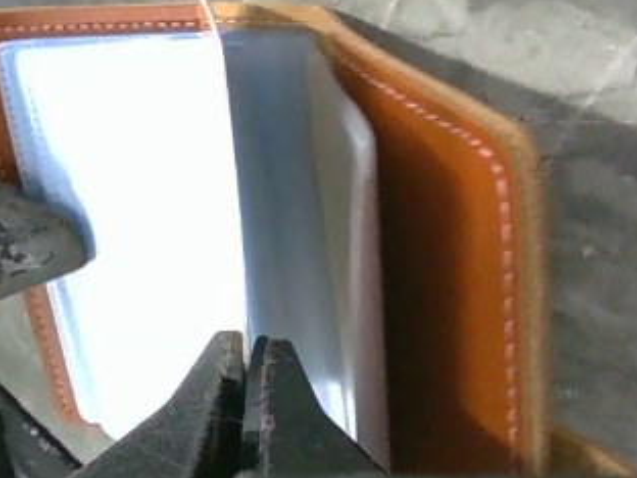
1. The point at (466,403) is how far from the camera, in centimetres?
13.8
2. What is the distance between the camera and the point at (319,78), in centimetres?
14.3
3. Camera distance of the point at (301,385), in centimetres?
11.8
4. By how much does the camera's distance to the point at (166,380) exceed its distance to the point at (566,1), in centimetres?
7.9
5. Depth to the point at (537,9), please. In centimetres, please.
12.5
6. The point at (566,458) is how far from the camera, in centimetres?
14.8
